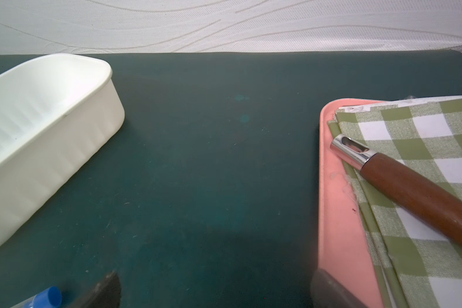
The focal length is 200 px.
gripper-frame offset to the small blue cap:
left by 0.12 m, down by 0.06 m and forward by 0.03 m
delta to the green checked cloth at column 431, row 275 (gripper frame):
right by 0.15 m, down by 0.03 m and forward by 0.03 m
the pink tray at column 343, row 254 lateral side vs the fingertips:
right
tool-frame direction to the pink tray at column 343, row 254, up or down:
down
